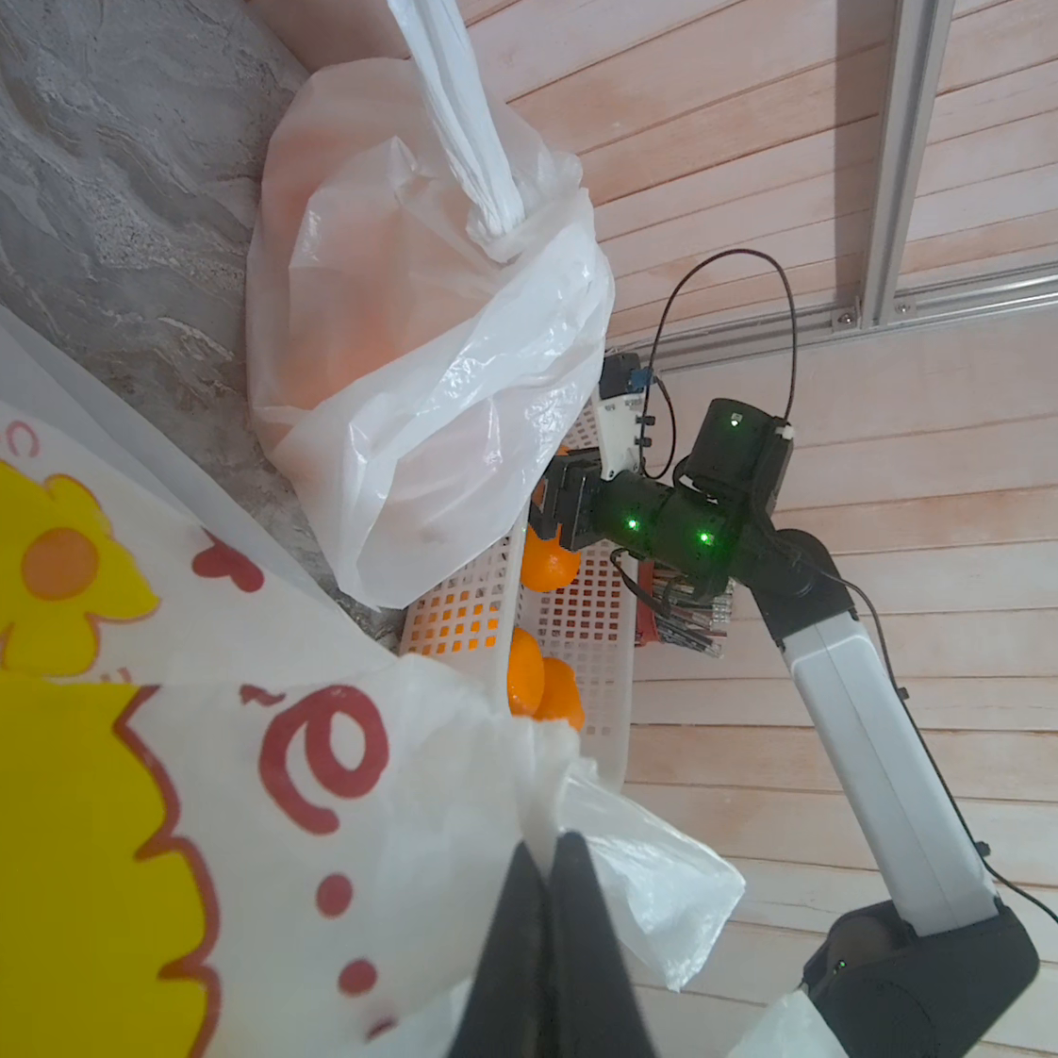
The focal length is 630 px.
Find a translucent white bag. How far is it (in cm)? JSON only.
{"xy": [427, 266], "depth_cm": 29.8}
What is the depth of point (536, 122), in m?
0.495
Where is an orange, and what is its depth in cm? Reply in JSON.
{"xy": [528, 659], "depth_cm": 49.4}
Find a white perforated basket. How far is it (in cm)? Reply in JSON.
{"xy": [578, 619], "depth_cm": 62.0}
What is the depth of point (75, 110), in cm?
26.8
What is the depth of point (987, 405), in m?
0.703
